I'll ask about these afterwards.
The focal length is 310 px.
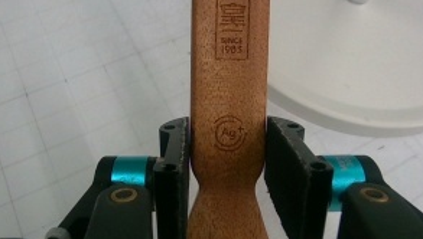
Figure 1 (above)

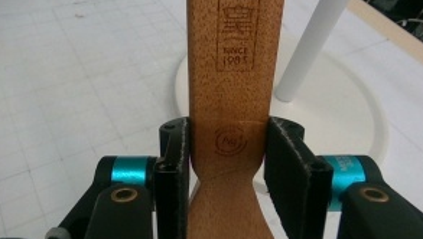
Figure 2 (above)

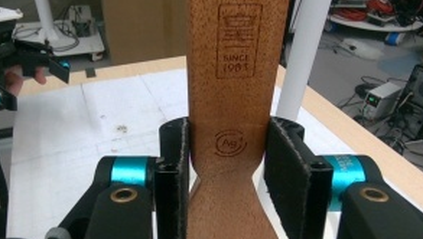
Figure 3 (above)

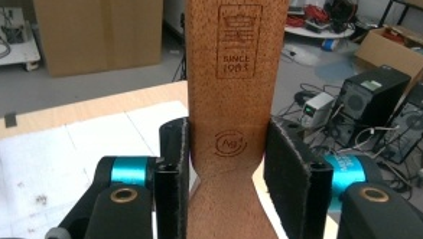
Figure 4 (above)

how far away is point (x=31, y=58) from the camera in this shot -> approx. 187.0 cm
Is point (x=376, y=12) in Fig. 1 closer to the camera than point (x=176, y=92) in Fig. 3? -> yes
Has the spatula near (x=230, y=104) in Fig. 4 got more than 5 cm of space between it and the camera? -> yes
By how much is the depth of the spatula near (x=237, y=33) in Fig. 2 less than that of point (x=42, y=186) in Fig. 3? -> 32.4 cm
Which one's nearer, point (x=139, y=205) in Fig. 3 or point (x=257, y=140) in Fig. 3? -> point (x=139, y=205) in Fig. 3
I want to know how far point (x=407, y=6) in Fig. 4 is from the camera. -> approx. 272.5 cm
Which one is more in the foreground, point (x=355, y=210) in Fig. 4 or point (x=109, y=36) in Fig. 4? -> point (x=355, y=210) in Fig. 4
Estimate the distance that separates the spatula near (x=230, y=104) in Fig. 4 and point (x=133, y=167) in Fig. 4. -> approx. 3.4 cm
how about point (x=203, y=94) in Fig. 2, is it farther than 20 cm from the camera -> no
